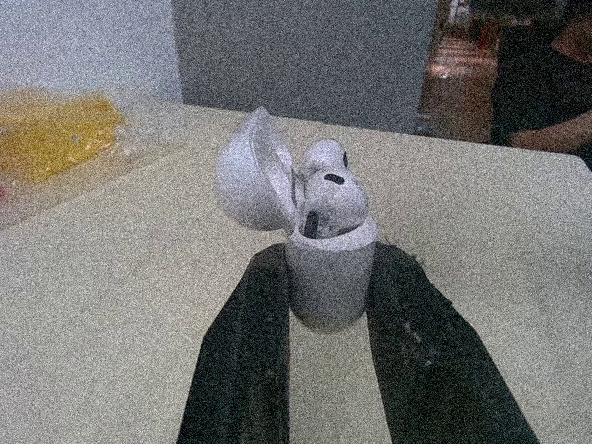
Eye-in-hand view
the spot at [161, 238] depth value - 0.32 m
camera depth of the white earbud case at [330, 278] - 0.08 m
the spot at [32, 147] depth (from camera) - 0.41 m
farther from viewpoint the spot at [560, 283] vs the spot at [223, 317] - the spot at [560, 283]
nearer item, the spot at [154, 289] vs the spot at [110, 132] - the spot at [154, 289]
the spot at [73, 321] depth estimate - 0.23 m
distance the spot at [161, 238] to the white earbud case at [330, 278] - 0.28 m
